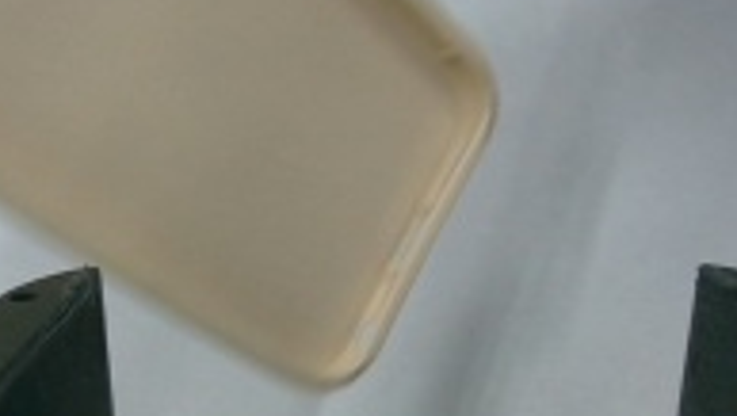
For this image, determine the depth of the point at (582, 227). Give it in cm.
23.7 centimetres

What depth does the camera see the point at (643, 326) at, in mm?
213 millimetres

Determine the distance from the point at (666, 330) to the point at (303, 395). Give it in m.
0.095 metres

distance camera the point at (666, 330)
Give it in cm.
21.2 centimetres

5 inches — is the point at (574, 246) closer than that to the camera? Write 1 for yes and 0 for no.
0

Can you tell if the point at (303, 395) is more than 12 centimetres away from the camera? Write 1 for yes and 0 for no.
1

